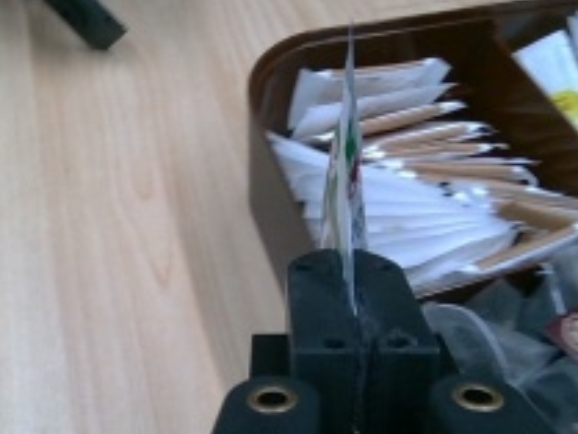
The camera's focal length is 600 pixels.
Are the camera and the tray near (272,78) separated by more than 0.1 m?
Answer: yes
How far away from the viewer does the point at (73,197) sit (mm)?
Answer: Estimated at 274 mm.
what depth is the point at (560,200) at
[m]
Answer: About 0.217 m.
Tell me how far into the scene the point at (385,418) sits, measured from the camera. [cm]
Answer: The point at (385,418) sits about 7.8 cm away.
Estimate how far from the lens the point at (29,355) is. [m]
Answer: Close to 0.224 m.
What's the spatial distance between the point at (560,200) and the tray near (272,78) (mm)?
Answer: Looks like 120 mm.
